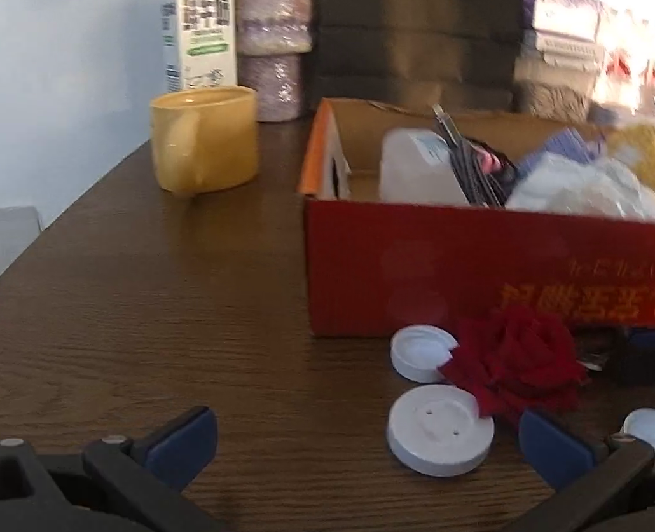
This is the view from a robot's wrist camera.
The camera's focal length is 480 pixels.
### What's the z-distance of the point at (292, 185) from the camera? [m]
Relative to the camera, the point at (292, 185) sits at a depth of 0.407 meters.

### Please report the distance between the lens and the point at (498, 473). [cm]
The point at (498, 473) appears at a camera distance of 15.7 centimeters.

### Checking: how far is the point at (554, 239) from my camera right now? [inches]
The point at (554, 239) has a depth from the camera of 7.5 inches.

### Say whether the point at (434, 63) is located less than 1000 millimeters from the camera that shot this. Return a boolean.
True

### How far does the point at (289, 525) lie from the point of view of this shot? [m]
Relative to the camera, the point at (289, 525) sits at a depth of 0.143 meters.

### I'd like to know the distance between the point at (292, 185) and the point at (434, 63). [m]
The Euclidean distance from the point at (292, 185) to the point at (434, 63) measures 0.299 meters.

